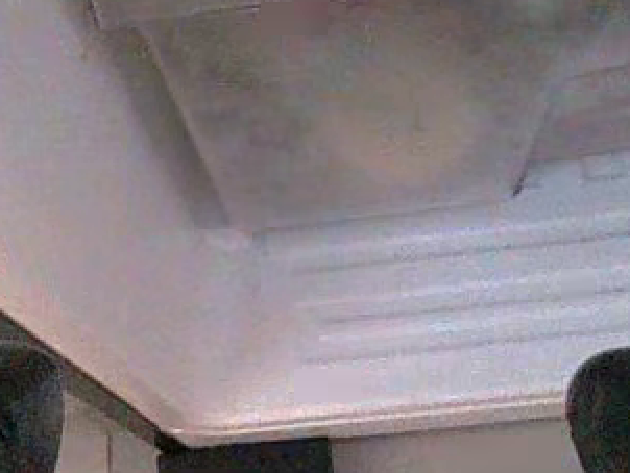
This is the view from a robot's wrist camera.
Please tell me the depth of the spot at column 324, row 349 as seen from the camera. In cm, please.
48.4
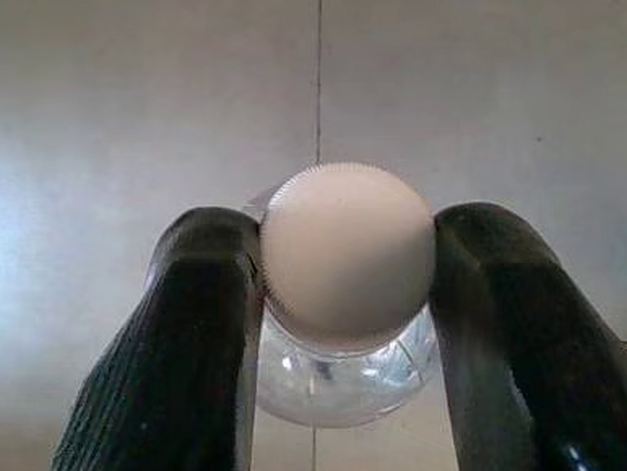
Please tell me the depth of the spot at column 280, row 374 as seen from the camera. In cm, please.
11.9
